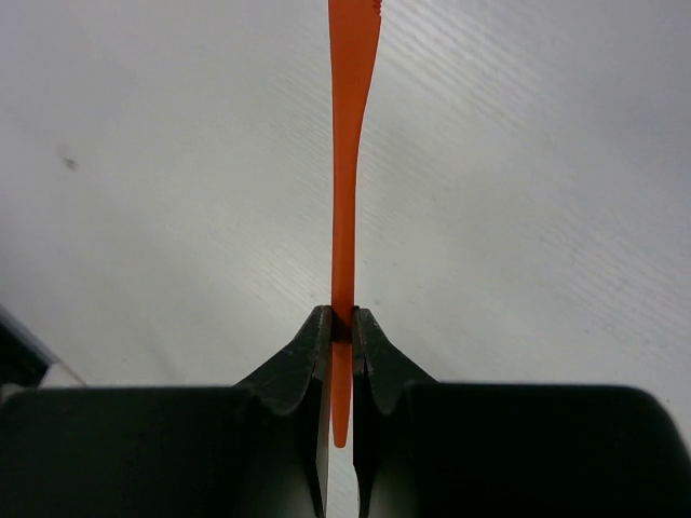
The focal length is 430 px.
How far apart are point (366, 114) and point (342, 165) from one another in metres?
0.12

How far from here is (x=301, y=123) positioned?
0.799 feet

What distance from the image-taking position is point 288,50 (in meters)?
0.24

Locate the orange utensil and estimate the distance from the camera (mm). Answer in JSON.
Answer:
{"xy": [343, 216], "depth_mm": 130}

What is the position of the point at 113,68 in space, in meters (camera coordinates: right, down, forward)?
(-0.148, -0.122, 0.273)

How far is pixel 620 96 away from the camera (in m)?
0.20

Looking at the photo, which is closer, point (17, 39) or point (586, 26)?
point (586, 26)

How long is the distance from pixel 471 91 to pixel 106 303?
278mm

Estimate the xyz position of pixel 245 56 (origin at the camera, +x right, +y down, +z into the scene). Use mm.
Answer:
(-56, -117, 247)

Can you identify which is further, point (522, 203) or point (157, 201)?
point (157, 201)

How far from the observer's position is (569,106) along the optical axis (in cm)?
20.5

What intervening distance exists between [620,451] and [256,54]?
0.26 meters

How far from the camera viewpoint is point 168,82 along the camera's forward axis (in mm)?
263

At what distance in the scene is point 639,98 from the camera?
19.7 cm

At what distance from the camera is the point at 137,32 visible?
0.867ft

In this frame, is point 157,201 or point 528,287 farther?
point 157,201

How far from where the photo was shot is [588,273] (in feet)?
0.70

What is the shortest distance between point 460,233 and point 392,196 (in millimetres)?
42
